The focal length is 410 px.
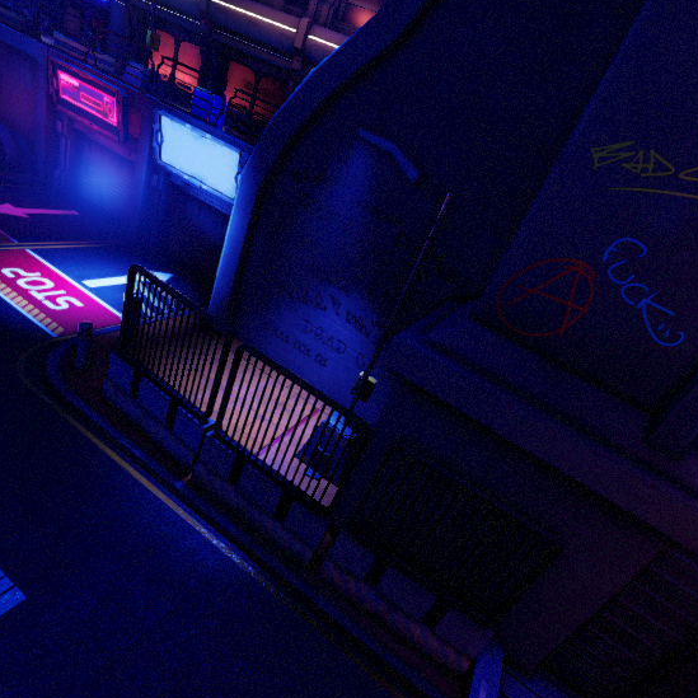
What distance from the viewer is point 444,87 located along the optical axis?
7.70 meters

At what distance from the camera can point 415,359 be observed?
17.8 ft

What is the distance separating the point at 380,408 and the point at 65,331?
759cm

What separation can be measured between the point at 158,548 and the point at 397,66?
9.52m

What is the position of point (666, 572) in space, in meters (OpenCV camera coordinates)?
(4.23, 2.97, 5.24)

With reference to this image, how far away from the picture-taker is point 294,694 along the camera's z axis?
521cm

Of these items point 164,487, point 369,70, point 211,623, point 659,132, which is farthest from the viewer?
point 369,70

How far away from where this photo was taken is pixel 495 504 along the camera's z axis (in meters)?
4.99

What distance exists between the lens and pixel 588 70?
21.8ft

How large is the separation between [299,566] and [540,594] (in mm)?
3625

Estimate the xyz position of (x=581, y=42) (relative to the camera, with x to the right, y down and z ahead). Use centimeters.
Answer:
(387, -509, 659)

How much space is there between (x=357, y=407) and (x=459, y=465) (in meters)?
4.85

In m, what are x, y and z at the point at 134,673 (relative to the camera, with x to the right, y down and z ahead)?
(-2.51, 3.80, 4.88)

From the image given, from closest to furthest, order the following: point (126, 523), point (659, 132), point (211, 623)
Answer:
point (659, 132)
point (211, 623)
point (126, 523)

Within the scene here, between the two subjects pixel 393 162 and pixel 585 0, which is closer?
pixel 585 0

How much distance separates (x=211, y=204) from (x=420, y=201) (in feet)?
27.6

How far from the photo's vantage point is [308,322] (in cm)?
1050

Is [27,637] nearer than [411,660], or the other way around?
[27,637]

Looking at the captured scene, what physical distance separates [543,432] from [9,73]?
22.3 m

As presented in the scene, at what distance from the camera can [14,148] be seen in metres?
15.8

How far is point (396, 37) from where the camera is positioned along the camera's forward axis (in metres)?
7.59

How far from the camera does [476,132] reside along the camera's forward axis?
7647mm

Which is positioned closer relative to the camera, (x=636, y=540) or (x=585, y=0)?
(x=636, y=540)
